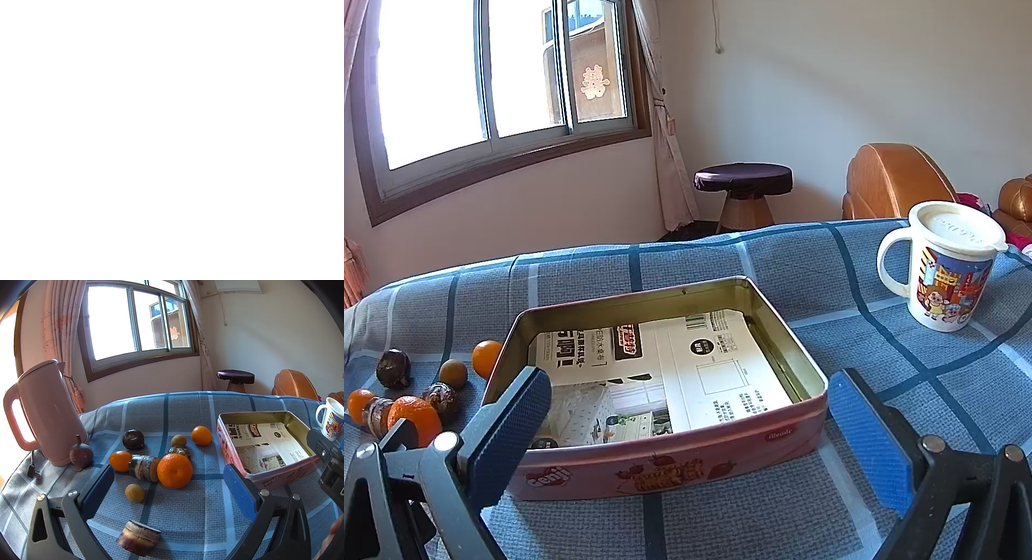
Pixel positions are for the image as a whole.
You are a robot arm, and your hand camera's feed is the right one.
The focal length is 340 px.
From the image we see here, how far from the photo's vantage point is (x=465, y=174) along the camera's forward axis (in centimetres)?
103.3

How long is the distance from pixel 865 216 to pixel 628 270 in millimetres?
1430

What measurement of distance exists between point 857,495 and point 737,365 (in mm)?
138

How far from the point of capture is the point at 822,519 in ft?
0.43

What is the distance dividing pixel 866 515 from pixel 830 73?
2449 millimetres

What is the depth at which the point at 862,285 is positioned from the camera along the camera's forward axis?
307 mm

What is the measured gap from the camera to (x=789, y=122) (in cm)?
210.6

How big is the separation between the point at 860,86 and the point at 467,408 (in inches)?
98.76

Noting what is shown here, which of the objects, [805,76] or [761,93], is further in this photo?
[761,93]

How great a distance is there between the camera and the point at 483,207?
3.749ft

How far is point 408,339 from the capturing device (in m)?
0.27

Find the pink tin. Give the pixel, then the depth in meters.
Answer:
(674, 465), 0.153 meters

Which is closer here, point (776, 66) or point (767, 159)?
point (776, 66)

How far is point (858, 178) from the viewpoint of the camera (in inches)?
58.36

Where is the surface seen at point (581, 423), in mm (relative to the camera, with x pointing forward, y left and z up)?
(210, 73, -100)

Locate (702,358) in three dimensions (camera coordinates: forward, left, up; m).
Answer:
(0.263, -0.012, -0.063)

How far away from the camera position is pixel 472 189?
1.08m

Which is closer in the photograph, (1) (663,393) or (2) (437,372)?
(1) (663,393)
